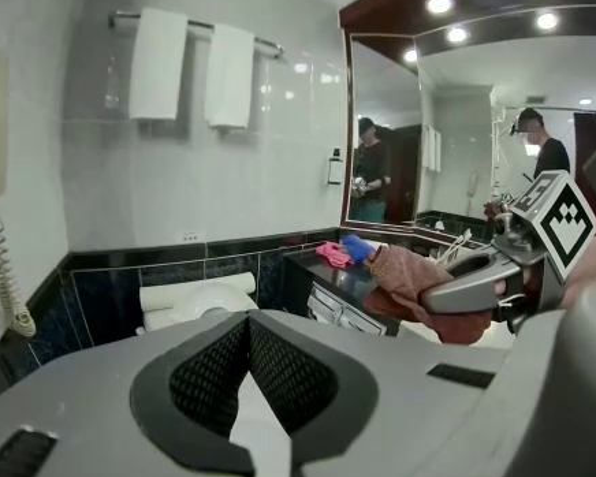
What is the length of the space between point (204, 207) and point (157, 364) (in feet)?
2.153

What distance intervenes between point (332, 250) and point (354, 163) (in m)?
0.467

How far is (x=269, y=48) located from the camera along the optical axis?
59.9cm

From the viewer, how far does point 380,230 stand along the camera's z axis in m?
1.079

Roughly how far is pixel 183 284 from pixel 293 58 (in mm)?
1002

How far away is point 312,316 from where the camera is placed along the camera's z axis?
0.828m

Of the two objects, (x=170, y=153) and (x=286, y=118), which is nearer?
(x=170, y=153)

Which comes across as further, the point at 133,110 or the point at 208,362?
the point at 133,110

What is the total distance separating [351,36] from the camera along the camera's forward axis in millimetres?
821

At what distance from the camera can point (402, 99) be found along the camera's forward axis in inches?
36.19

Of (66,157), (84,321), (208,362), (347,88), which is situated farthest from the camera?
(347,88)

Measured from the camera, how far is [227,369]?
87 millimetres

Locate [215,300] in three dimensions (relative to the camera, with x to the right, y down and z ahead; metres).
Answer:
(-0.216, 0.173, 0.524)

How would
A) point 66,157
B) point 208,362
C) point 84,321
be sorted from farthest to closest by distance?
point 84,321 → point 66,157 → point 208,362

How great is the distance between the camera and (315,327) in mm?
99

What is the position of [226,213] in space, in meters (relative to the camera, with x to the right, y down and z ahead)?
(-0.253, -0.085, 0.697)

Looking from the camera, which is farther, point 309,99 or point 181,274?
point 309,99

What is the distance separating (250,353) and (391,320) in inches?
22.28

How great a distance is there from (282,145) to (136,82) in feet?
1.824

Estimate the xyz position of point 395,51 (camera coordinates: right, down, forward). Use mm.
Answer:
(587, -948, 828)

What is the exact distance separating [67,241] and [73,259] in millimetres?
61

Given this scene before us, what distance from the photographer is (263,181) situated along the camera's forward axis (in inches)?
29.65

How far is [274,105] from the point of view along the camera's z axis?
689 millimetres
